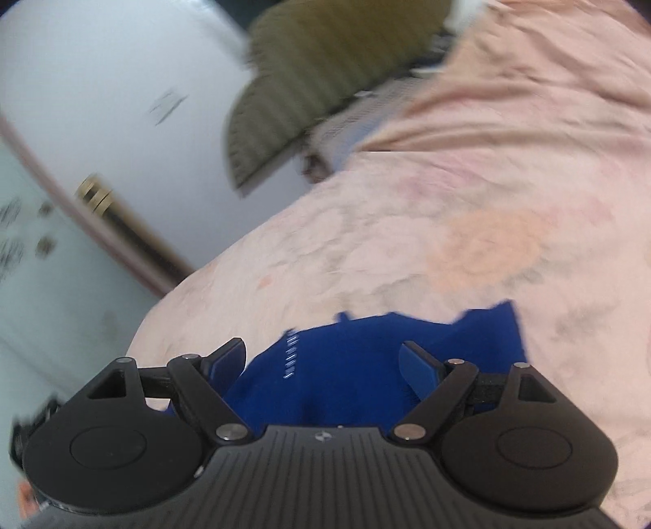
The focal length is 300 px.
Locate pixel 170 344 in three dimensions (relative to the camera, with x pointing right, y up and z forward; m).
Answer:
(-0.289, -0.137, 0.513)

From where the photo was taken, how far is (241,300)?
0.435 metres

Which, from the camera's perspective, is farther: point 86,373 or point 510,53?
point 86,373

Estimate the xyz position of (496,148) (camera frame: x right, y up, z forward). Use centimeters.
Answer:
(19.2, 13.6, 27.5)

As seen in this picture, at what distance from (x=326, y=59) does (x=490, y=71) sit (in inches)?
37.01

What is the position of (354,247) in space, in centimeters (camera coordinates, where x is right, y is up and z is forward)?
(3.6, 2.8, 34.1)

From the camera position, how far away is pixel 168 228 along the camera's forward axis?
136.1 centimetres

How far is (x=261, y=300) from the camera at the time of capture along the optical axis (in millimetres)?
399

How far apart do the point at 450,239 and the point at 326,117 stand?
1.106m

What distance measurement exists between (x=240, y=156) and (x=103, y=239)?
877mm

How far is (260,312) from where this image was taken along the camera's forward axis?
0.379 m

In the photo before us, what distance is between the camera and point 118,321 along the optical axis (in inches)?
45.75

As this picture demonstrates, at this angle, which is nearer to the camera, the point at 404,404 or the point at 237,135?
the point at 404,404

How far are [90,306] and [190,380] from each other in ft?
4.607

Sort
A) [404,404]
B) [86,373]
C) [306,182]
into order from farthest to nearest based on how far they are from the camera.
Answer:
1. [306,182]
2. [86,373]
3. [404,404]

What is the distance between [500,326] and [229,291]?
42.3 centimetres

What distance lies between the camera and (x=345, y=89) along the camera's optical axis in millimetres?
1130

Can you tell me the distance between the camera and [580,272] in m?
0.145

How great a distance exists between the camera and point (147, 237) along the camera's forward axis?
1136mm

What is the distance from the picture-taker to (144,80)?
0.983 m

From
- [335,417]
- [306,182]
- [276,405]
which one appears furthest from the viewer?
[306,182]

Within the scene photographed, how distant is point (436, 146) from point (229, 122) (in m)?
1.072

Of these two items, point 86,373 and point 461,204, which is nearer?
point 461,204
